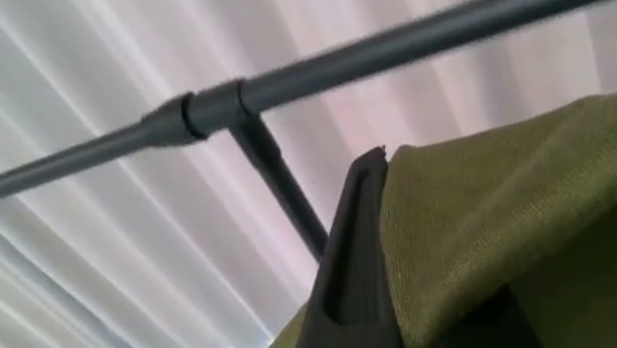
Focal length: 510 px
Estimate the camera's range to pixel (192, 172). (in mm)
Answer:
1292 millimeters from the camera.
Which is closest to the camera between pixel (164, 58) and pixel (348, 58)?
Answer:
It's pixel (348, 58).
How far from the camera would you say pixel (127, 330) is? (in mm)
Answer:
Close to 1709 millimeters.
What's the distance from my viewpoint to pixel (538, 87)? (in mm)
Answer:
Looks like 944 millimeters.
